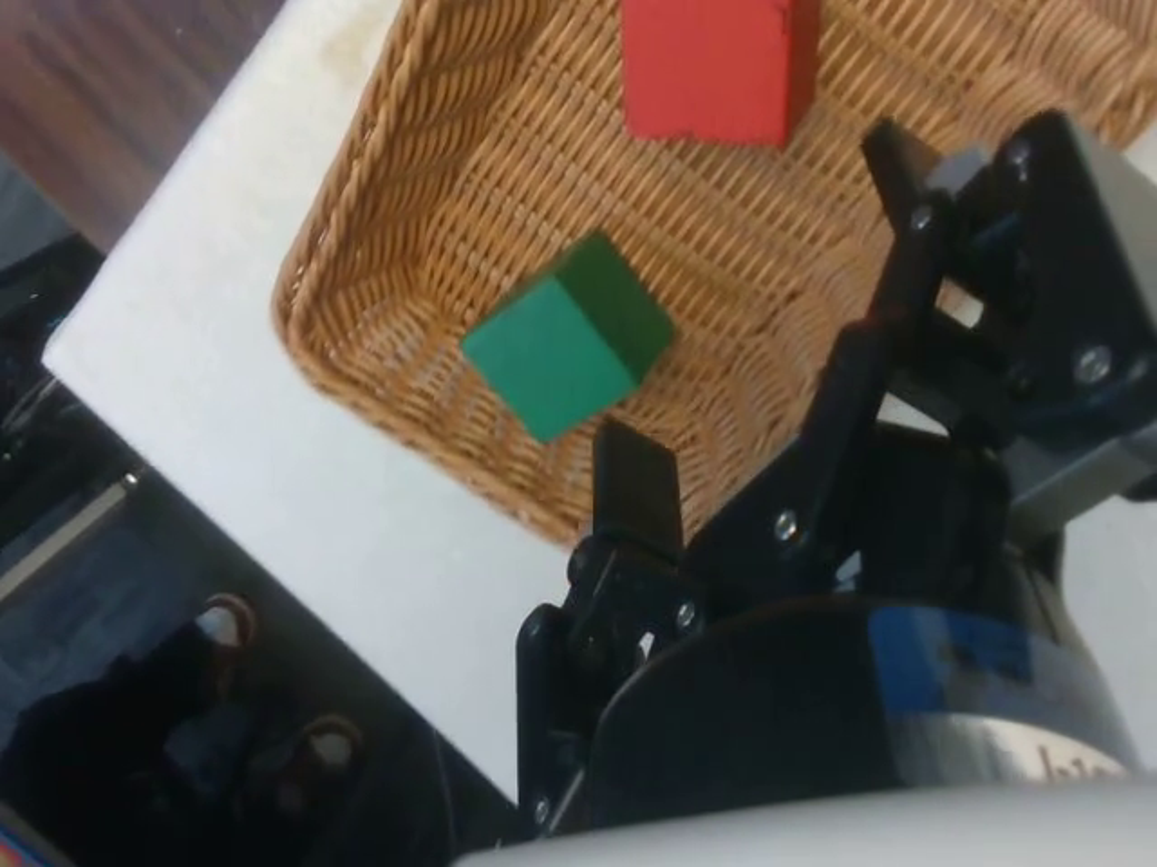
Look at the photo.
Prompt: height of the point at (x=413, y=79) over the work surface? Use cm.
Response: 6.3

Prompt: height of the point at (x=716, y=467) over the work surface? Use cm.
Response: 4.0

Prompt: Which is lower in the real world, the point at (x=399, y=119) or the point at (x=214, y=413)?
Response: point at (x=214, y=413)

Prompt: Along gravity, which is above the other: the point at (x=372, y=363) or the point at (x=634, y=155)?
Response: point at (x=372, y=363)

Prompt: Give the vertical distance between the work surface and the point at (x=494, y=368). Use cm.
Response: 6.7

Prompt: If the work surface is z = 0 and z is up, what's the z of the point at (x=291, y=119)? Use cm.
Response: 0.0

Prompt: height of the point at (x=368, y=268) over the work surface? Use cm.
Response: 3.8

